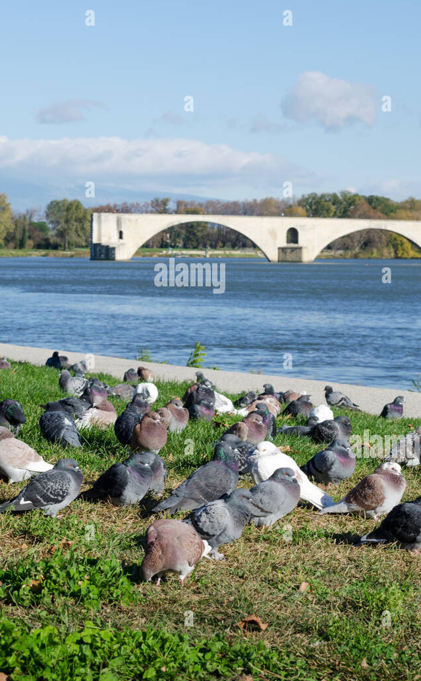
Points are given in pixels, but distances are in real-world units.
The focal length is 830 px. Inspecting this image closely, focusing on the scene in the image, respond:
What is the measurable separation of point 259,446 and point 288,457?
264 millimetres

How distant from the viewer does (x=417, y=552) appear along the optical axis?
5588 millimetres

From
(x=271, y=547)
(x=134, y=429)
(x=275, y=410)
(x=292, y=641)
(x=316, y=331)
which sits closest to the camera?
(x=292, y=641)

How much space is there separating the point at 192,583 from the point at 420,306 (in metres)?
50.4

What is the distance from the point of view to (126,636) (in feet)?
13.4

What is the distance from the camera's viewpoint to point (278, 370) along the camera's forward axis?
21.6 meters

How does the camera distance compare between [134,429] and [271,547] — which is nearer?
[271,547]

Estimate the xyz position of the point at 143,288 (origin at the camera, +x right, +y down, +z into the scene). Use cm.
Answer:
(-543, -427, 6777)

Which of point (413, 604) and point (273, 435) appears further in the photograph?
point (273, 435)

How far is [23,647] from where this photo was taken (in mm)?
3785

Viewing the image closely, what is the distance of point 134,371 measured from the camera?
42.8 feet

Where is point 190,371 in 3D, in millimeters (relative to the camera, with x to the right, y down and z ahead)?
(-366, 564, 15390)

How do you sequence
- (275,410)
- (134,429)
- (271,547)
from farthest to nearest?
1. (275,410)
2. (134,429)
3. (271,547)

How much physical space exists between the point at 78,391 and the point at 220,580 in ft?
19.1

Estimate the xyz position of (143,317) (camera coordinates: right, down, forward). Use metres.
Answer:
(-3.20, -1.11, 39.51)

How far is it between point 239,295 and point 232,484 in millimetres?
55746

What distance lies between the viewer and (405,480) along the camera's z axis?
23.3ft

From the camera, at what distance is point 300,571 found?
517 centimetres

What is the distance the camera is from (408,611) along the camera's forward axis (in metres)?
4.61

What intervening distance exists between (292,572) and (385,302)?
51.5 m

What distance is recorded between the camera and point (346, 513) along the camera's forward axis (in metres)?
6.40

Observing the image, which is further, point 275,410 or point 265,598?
point 275,410

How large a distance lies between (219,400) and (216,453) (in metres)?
3.28
